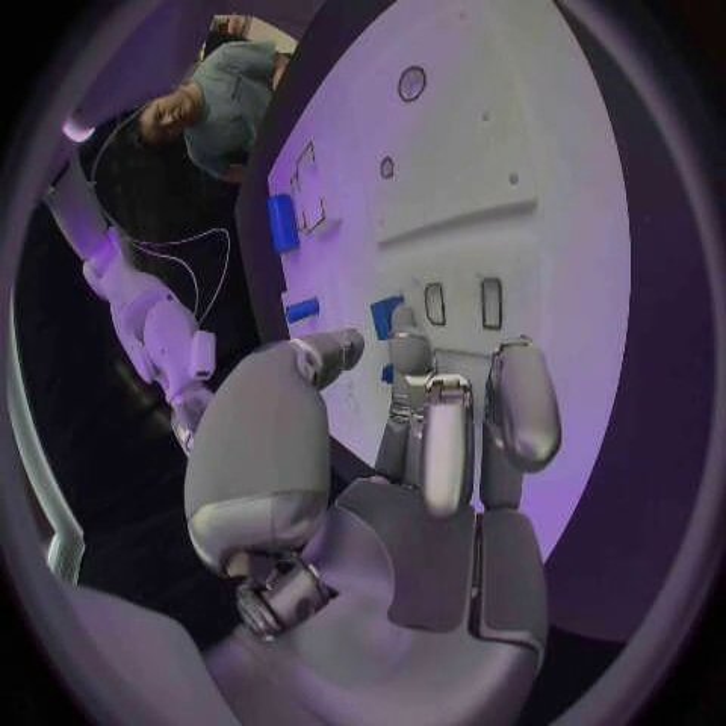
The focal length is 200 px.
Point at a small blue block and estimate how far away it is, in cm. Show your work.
Pixel: (280, 210)
Opposite edges: (278, 195), (287, 250)
Size in the image = sqrt((287 - 278)^2 + (250 - 195)^2) = 56 px
Physical size ≈ 6.2 cm
Depth = focal length * physical size / size in the image = 200 * 6.2 / 56 = 22.1 cm
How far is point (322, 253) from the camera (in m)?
0.211
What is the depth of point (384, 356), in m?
0.183
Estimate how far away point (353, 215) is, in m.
0.162
